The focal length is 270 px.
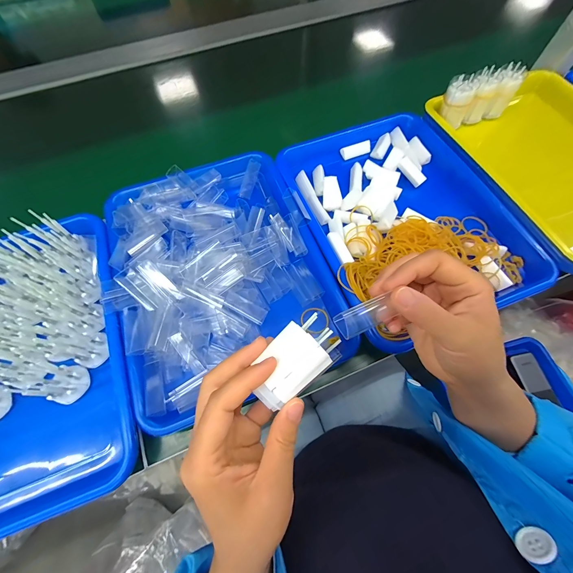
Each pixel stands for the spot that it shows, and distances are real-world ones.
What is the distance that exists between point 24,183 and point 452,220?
1.759 metres

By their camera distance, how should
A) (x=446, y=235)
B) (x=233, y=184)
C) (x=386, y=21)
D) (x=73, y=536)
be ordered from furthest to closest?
(x=386, y=21), (x=73, y=536), (x=233, y=184), (x=446, y=235)

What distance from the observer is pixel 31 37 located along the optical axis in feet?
3.881

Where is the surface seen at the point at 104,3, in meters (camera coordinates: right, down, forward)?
(-0.598, -0.931, 0.891)

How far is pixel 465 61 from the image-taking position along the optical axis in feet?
3.065

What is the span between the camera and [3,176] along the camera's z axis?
1235mm

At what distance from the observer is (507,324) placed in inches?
35.85

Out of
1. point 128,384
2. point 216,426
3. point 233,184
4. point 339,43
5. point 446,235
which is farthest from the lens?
point 339,43

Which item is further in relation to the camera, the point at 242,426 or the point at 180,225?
the point at 180,225

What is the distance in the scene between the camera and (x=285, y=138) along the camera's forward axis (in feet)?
3.890

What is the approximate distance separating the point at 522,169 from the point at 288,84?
1.072 metres

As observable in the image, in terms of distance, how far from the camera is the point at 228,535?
6.30 inches

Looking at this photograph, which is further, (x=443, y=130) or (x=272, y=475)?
(x=443, y=130)

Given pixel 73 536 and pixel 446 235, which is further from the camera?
pixel 73 536

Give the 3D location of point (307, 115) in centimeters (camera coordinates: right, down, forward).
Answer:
(9.2, -73.7, 117.1)

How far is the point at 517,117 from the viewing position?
514 mm

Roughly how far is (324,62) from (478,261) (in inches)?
49.19

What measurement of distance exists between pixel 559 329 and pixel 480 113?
0.879 m

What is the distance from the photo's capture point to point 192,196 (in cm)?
38.7

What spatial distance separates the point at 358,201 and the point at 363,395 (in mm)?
293

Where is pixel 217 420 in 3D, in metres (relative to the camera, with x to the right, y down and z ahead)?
(-0.042, 0.082, 0.165)

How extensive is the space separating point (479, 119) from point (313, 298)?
0.409 meters

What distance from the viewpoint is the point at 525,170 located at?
0.547 meters
